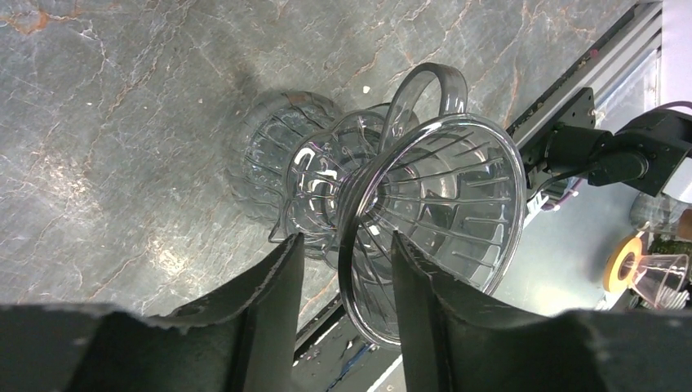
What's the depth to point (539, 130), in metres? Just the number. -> 0.449
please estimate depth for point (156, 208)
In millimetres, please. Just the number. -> 245
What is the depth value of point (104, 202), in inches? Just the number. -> 9.0
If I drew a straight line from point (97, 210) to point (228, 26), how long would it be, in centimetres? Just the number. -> 14.9
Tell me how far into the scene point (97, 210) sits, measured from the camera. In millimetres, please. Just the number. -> 227
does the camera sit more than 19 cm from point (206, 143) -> yes
